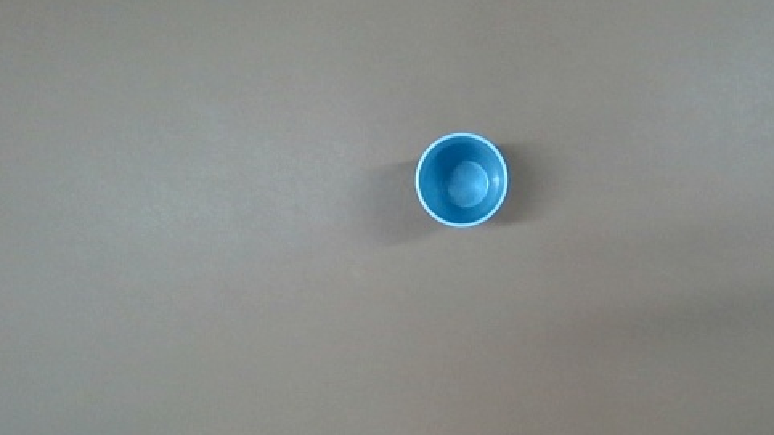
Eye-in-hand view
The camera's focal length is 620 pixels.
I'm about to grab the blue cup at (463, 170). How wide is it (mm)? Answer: 81 mm
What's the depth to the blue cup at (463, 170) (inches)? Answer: 23.3 in
